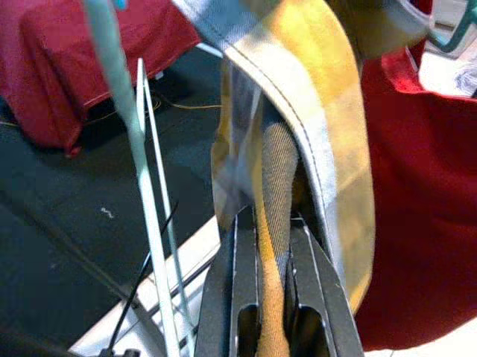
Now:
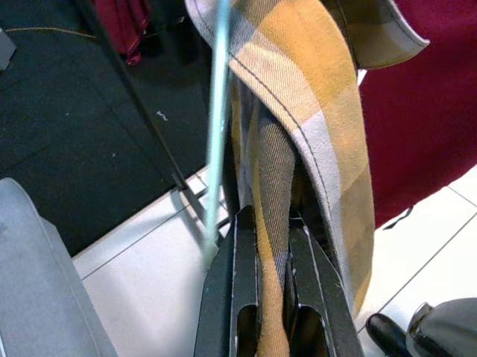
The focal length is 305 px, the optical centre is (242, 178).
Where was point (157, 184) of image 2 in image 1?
[104, 296]
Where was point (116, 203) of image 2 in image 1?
[55, 330]
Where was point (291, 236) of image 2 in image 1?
on the gripper
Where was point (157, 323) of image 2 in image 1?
out of view
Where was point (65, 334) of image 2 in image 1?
out of view
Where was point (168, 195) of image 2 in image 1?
[118, 310]
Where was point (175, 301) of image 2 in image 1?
out of view
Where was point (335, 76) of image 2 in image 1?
moved
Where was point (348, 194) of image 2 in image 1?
on the gripper
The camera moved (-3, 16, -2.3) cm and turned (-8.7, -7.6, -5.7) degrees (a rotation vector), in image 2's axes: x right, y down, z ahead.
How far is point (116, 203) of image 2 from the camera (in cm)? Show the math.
In image 1: (55, 330)
Lens distortion: small
Corrected for the turn = (55, 330) rotated by (8.7, 7.6, 5.7) degrees = (105, 253)
Disparity in y = 253 - 203 = 50 px
Pixels from centre = 253 - 178 = 75 px
Depth = (focal length × move down - pixels from centre × move ahead) / disparity = (305 × 16 - 75 × (-2.3)) / 50 = (4880 - (-172.5)) / 50 = 5052.5 / 50 = 101.0 cm
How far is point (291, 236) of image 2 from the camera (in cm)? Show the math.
In image 1: it moves with the camera, so can't triangulate
Depth by eye ≈ 8.2 cm
